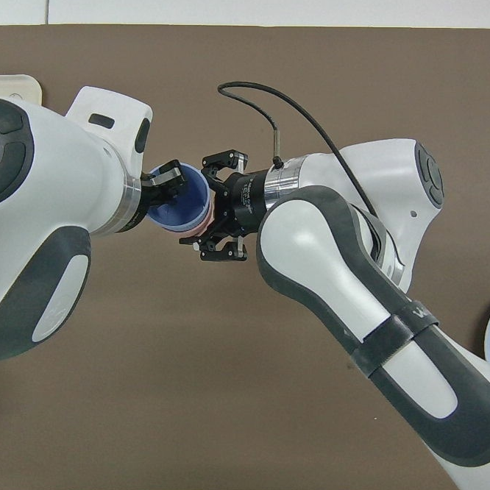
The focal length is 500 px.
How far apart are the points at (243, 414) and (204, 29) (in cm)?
66.7
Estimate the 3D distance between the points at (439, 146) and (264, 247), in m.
0.570
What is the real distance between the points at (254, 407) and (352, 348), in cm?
49.4
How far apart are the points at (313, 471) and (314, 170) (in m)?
0.530
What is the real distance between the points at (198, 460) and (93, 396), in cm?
20.2
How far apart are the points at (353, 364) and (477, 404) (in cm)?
51.5
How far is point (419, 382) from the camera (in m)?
0.352
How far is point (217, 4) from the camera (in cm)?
91.3
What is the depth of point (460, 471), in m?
0.348
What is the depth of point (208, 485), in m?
0.813
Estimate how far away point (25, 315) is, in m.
0.329
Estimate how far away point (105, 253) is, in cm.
85.4
